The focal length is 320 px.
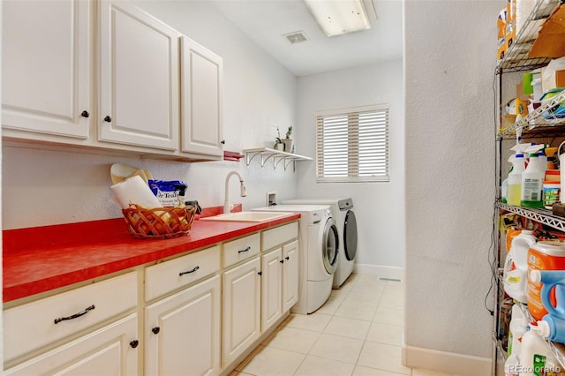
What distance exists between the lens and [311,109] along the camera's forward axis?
421cm

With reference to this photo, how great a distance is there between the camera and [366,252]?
3906 mm

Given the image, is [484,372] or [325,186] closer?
[484,372]

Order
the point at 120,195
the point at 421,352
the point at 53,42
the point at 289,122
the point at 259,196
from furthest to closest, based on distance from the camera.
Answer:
the point at 289,122
the point at 259,196
the point at 421,352
the point at 120,195
the point at 53,42

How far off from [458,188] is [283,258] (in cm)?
129

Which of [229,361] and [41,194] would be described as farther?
[229,361]

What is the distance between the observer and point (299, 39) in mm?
3182

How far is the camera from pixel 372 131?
3.90m

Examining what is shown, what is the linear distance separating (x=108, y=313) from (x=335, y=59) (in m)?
3.46

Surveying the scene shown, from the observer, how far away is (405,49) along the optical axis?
200 centimetres

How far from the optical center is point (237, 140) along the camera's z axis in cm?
298

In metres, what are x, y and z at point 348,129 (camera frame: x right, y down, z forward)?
(0.83, -0.74, 4.03)

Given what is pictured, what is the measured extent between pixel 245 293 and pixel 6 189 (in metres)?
1.27

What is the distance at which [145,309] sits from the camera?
126 centimetres

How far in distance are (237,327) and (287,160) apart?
7.82 ft

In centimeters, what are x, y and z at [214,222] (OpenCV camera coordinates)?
(-47, 24, 219)

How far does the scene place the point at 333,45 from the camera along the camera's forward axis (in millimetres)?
3330

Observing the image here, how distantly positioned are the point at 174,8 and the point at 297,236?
6.42ft

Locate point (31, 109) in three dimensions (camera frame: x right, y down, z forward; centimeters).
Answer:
(-92, -29, 117)

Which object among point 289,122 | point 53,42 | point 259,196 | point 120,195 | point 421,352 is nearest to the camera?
point 53,42

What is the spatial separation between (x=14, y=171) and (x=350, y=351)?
213 cm

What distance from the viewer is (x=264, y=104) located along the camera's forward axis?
3.47 m
